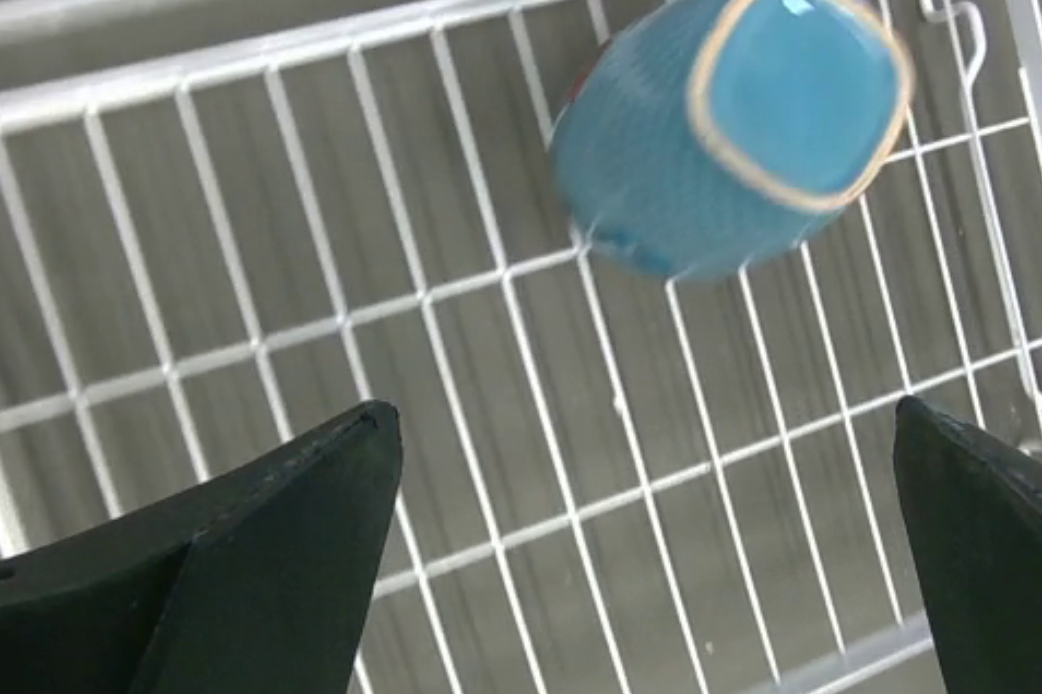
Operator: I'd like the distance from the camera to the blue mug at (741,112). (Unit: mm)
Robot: 187 mm
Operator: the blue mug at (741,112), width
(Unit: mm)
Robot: 63 mm
